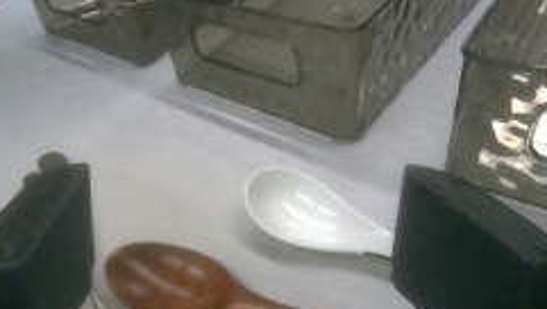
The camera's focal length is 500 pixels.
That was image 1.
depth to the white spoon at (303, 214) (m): 0.253
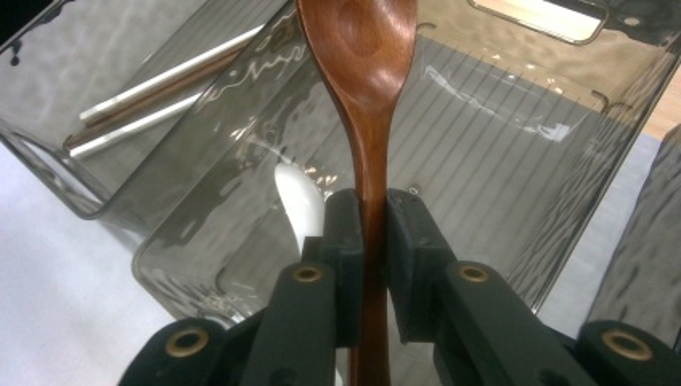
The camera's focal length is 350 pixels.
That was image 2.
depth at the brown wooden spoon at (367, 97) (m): 0.082
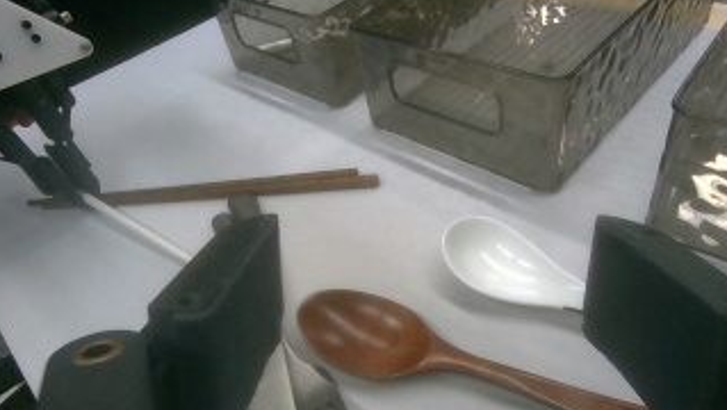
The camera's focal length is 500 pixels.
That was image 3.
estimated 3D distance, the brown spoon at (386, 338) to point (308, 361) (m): 0.044
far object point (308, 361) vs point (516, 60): point (516, 60)
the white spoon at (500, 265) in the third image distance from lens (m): 0.242
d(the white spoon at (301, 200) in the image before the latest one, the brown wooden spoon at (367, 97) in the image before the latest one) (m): 0.133
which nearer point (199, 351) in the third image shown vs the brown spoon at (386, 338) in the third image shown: point (199, 351) in the third image shown
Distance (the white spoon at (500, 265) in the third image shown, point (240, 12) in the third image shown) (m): 0.301
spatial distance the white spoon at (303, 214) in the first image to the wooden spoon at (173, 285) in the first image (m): 0.074
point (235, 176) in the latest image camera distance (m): 0.358
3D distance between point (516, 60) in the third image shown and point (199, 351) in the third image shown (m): 0.389
